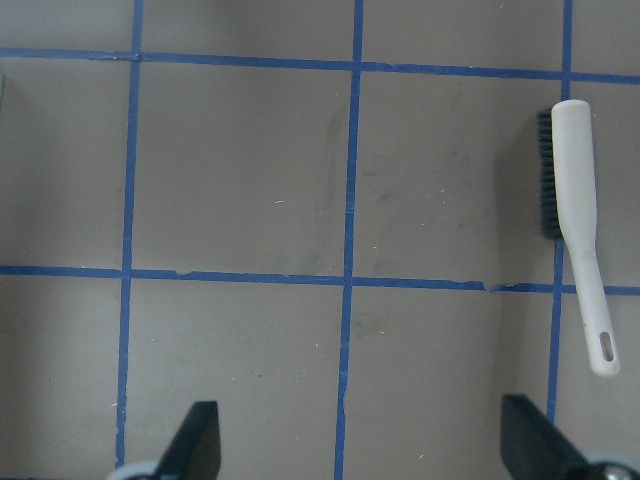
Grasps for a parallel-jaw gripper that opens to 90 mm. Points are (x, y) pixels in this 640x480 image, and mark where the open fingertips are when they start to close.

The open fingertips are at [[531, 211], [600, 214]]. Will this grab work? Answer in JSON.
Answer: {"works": true}

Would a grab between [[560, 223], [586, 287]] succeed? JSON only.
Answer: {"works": false, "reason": "too_narrow"}

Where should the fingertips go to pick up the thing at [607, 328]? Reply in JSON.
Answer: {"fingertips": [[531, 231], [603, 237]]}

